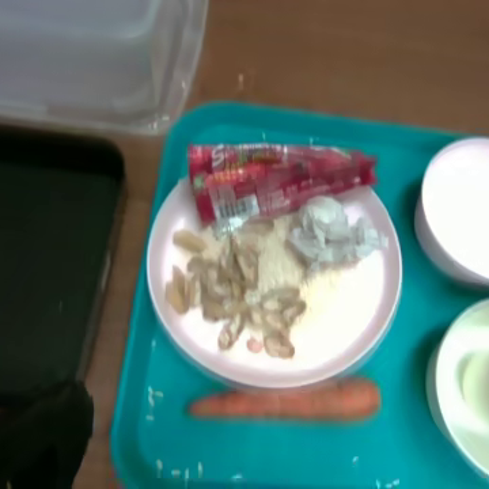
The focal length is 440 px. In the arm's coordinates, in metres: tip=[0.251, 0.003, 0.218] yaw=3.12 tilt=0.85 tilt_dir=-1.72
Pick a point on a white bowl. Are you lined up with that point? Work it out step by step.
White bowl: at (473, 374)
Where the gripper would land if lowered vertically: (252, 415)
Error right in the image ≈ 0.149 m
Error up in the image ≈ 0.027 m
Image right, in the arm's axes = (cos(yaw), sin(yaw)) = (cos(3.12), sin(3.12)) = (-1.000, 0.022)
Image up, in the arm's axes = (-sin(yaw), cos(yaw)) = (-0.022, -1.000)
Move = error right × image right + error up × image up = 0.149 × (-1.000, 0.022) + 0.027 × (-0.022, -1.000) = (-0.150, -0.024) m
Target = tip + move = (0.251, 0.003) + (-0.150, -0.024) = (0.101, -0.021) m
Distance to move = √((-0.150)² + (-0.024)²) = 0.152 m
Lined up (within 0.02 m)? 0.152 ≥ 0.02, so no
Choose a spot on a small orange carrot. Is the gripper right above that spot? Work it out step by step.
Small orange carrot: at (280, 400)
Where the gripper would land if lowered vertically: (252, 415)
Error right in the image ≈ 0.018 m
Error up in the image ≈ 0.009 m
Image right, in the arm's axes = (cos(yaw), sin(yaw)) = (cos(3.12), sin(3.12)) = (-1.000, 0.022)
Image up, in the arm's axes = (-sin(yaw), cos(yaw)) = (-0.022, -1.000)
Move = error right × image right + error up × image up = 0.018 × (-1.000, 0.022) + 0.009 × (-0.022, -1.000) = (-0.018, -0.009) m
Target = tip + move = (0.251, 0.003) + (-0.018, -0.009) = (0.233, -0.006) m
Distance to move = √((-0.018)² + (-0.009)²) = 0.02012 m
Lined up (within 0.02 m)? 0.02012 ≥ 0.02, so no
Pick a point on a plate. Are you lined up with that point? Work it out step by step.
Plate: at (359, 311)
Where the gripper would land if lowered vertically: (252, 415)
Error right in the image ≈ 0.076 m
Error up in the image ≈ 0.074 m
Image right, in the arm's axes = (cos(yaw), sin(yaw)) = (cos(3.12), sin(3.12)) = (-1.000, 0.022)
Image up, in the arm's axes = (-sin(yaw), cos(yaw)) = (-0.022, -1.000)
Move = error right × image right + error up × image up = 0.076 × (-1.000, 0.022) + 0.074 × (-0.022, -1.000) = (-0.078, -0.072) m
Target = tip + move = (0.251, 0.003) + (-0.078, -0.072) = (0.173, -0.069) m
Distance to move = √((-0.078)² + (-0.072)²) = 0.106 m
Lined up (within 0.02 m)? 0.106 ≥ 0.02, so no
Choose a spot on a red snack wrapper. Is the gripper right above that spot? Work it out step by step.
Red snack wrapper: at (273, 177)
Where the gripper would land if lowered vertically: (252, 415)
Error right in the image ≈ 0.006 m
Error up in the image ≈ 0.162 m
Image right, in the arm's axes = (cos(yaw), sin(yaw)) = (cos(3.12), sin(3.12)) = (-1.000, 0.022)
Image up, in the arm's axes = (-sin(yaw), cos(yaw)) = (-0.022, -1.000)
Move = error right × image right + error up × image up = 0.006 × (-1.000, 0.022) + 0.162 × (-0.022, -1.000) = (-0.010, -0.162) m
Target = tip + move = (0.251, 0.003) + (-0.010, -0.162) = (0.241, -0.159) m
Distance to move = √((-0.010)² + (-0.162)²) = 0.162 m
Lined up (within 0.02 m)? 0.162 ≥ 0.02, so no
